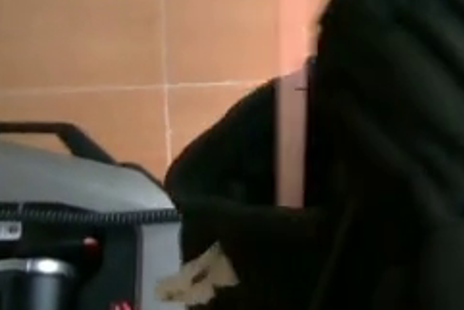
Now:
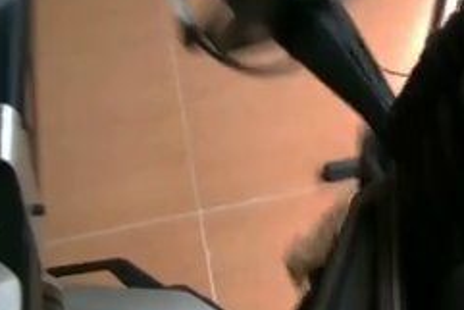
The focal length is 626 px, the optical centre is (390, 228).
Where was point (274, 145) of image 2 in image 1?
[256, 25]
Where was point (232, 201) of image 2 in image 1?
[202, 79]
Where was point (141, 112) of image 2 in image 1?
out of view
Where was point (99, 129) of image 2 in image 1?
out of view
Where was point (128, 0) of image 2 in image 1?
out of view
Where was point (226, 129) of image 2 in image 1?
out of view
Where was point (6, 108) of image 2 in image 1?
out of view
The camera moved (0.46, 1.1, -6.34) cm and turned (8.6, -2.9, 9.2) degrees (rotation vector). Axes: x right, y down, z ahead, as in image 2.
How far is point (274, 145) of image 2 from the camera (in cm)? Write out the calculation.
Match in image 1: (256, 25)
Lens distortion: small
Corrected for the turn = (256, 25) rotated by (-8.6, 2.9, -9.2) degrees = (271, 146)
Disparity in x = 271 - 274 = -3 px, too small to triangulate
Depth ≈ 140.2 cm
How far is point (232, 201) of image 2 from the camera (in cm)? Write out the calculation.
Match in image 1: (202, 79)
Lens distortion: small
Corrected for the turn = (202, 79) rotated by (-8.6, 2.9, -9.2) degrees = (226, 205)
Disparity in x = 226 - 232 = -6 px, too small to triangulate
Depth ≈ 134.2 cm
